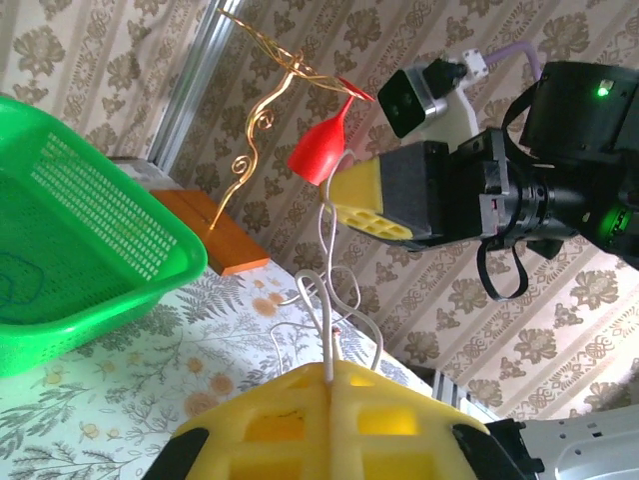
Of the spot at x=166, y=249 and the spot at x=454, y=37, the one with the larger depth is the spot at x=454, y=37.
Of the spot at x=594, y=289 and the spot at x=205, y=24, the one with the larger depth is the spot at x=205, y=24.
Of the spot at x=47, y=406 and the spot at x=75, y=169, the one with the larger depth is the spot at x=75, y=169.
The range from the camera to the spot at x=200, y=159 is 838 millimeters.
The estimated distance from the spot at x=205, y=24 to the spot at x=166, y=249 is 491 millimeters.
